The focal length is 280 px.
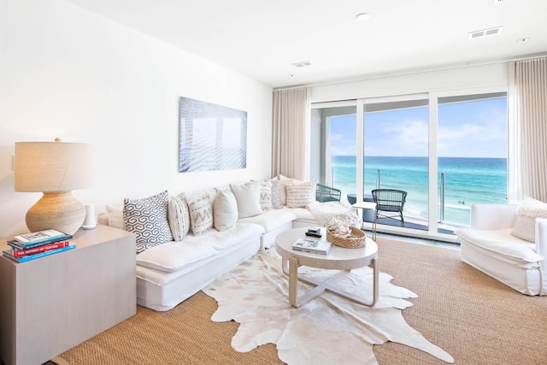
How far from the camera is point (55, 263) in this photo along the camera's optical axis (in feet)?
5.79

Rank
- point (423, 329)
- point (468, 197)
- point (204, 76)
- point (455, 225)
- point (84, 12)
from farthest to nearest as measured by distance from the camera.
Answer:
point (468, 197) → point (455, 225) → point (204, 76) → point (84, 12) → point (423, 329)

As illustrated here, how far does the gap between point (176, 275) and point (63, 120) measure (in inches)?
64.3

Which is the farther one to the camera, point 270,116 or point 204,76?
point 270,116

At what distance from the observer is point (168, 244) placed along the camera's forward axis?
2576 mm

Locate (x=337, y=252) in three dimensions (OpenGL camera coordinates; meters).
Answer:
(0.53, -0.58, -2.32)

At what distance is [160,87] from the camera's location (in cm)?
324

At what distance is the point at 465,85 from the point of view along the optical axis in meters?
4.01

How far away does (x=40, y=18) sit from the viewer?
7.29ft

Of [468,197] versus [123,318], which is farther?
[468,197]

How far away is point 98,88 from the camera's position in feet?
8.66

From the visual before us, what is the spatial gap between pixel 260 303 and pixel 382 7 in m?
2.80

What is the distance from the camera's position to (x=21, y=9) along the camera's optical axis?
2.11 m

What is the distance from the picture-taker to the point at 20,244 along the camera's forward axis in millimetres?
1671

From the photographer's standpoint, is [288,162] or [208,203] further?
[288,162]

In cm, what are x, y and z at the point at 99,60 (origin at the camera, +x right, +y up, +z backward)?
(-163, 115, -263)

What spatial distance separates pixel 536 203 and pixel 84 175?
14.6 ft

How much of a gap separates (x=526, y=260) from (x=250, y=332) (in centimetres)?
250

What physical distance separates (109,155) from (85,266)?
48.2 inches

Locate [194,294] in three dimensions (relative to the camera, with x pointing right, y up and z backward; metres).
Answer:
(-0.71, -1.00, -2.52)

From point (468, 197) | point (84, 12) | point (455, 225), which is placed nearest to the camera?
point (84, 12)

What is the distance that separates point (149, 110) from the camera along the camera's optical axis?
3131mm

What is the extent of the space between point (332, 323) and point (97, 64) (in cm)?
304
